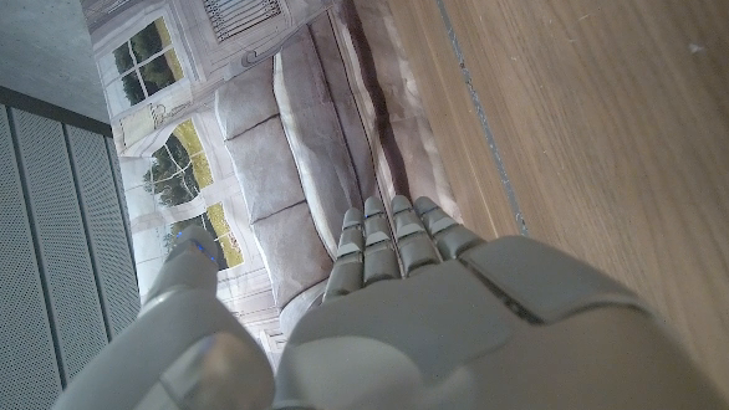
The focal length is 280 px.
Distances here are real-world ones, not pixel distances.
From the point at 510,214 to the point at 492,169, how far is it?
6.0cm

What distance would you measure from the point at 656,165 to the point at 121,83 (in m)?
1.086

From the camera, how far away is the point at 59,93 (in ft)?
4.075

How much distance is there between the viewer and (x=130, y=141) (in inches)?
29.62

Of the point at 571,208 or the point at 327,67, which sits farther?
the point at 327,67

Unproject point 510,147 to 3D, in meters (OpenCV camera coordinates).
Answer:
(0.161, -0.058, 0.319)

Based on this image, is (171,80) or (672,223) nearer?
(672,223)

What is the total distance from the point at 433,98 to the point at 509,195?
10.54 inches

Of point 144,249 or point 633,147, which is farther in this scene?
point 144,249

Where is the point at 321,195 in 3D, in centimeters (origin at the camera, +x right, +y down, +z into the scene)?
(-9.4, -1.8, 60.1)

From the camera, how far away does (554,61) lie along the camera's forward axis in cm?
21.7

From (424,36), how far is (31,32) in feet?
4.735

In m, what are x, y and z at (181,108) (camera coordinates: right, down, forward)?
(-0.501, -0.240, 0.745)

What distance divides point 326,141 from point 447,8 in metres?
0.328

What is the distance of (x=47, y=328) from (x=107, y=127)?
3.270ft

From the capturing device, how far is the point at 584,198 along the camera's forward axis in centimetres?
22.9

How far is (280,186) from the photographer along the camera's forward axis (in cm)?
61.9

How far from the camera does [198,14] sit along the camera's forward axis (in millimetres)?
754

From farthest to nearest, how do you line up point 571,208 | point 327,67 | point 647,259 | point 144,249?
1. point 144,249
2. point 327,67
3. point 571,208
4. point 647,259

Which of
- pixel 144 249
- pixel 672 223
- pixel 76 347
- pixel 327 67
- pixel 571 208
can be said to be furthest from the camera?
pixel 76 347

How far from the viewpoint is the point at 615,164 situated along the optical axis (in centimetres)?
19.2

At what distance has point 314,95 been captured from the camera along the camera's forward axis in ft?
2.047

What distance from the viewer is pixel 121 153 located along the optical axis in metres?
0.753
